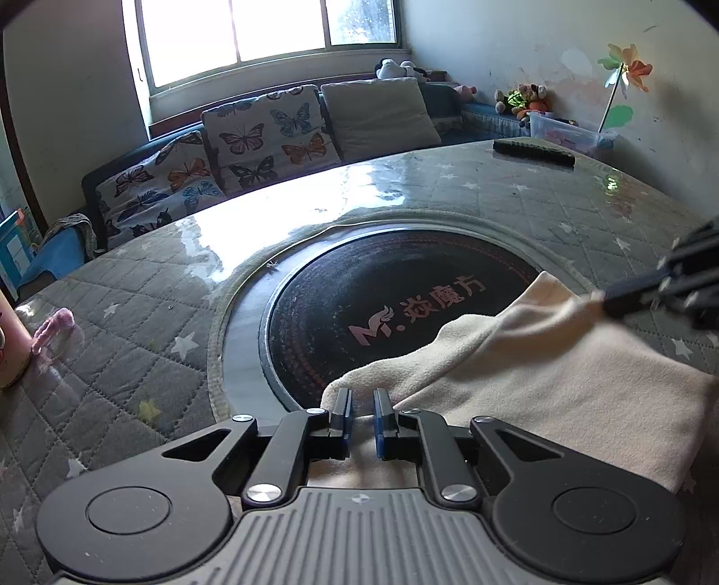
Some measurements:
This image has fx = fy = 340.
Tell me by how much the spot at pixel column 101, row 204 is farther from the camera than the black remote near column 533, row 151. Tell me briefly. Approximately 68.0 cm.
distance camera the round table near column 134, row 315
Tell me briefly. Close to 26.9 cm.
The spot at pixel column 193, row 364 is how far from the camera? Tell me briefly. 21.7 cm.
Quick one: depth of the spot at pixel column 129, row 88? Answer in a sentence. It's roughly 111.8 cm from the lens.
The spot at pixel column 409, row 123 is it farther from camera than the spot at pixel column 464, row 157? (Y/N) Y
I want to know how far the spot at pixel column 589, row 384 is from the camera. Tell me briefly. About 14.7 cm.
